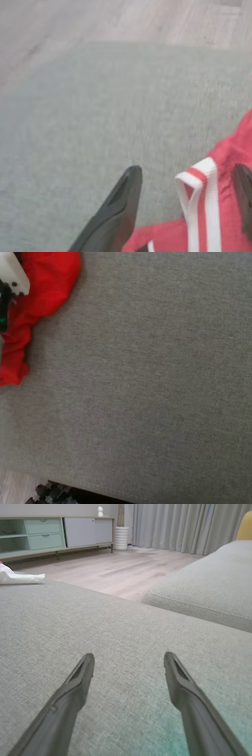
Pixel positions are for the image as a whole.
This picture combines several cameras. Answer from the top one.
In this picture, how far from the camera is the surface at [76, 31]? A rough figure will do. Write numbers in words. Answer: One hundred centimetres.
In this picture, how far from the camera is the surface at [40, 244]? A rough figure will do. Write numbers in words. Answer: Fourteen centimetres.
In this picture, how far from the camera is the surface at [156, 51]? A rough figure will do. Write numbers in words. Answer: Twenty-three centimetres.
In this picture, how far from the camera is the surface at [18, 185]? A rough figure will do. Write numbers in words. Answer: Seventeen centimetres.
In this picture, how far from the camera is the surface at [121, 214]? A rough figure will do. Write numbers in words. Answer: Eight centimetres.
In this picture, how far from the camera is the surface at [91, 189]? A rough figure will do. Write numbers in words. Answer: Fifteen centimetres.
Tell me how far into the scene the surface at [27, 131] sits, measured from the camera. A rough figure will do. Write numbers in words. Answer: Twenty centimetres.
